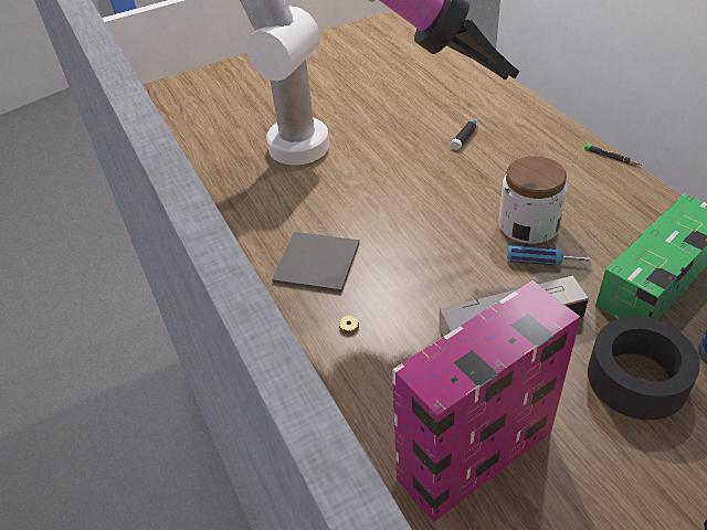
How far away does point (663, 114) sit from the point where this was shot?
1.386 m
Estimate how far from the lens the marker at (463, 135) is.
1.167 m
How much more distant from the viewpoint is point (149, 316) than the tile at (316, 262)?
1.200 m
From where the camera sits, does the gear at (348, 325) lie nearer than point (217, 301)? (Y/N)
N
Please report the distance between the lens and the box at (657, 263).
0.857 m
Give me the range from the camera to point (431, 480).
0.657 m
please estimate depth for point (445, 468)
0.648 m
